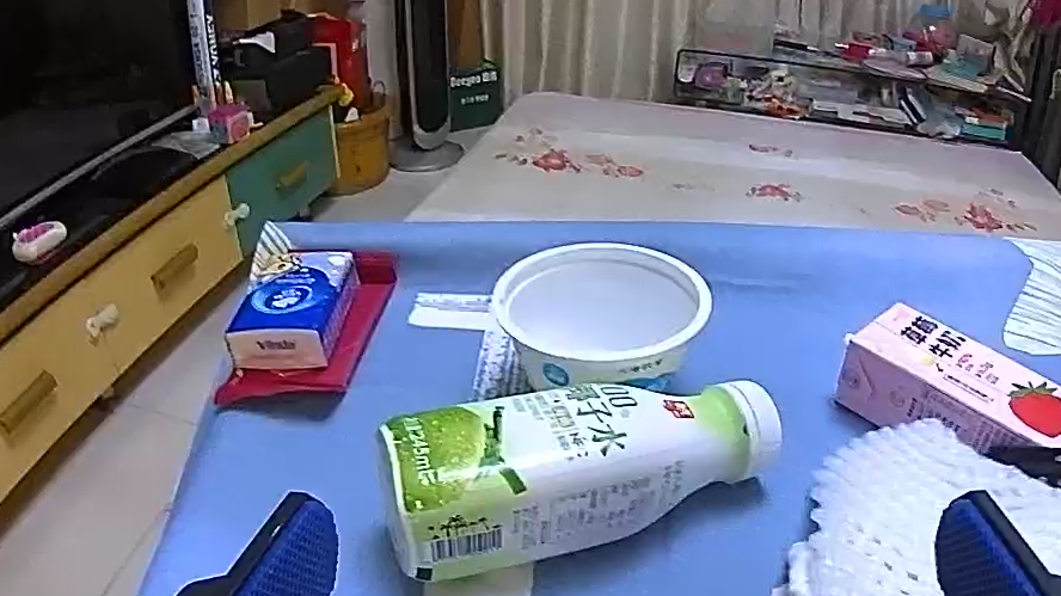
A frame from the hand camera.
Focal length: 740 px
I want a half-size crop that excludes the blue tissue pack. Which half do I discard, left or right? left
To line the green-and-white drink bottle at (562, 472) up vertically with the blue tissue pack in the picture, must the green-and-white drink bottle at (562, 472) slide to the right? no
Of the two sideways gaps around the TV cabinet at (72, 352), is the gap to the left border the smaller one? yes
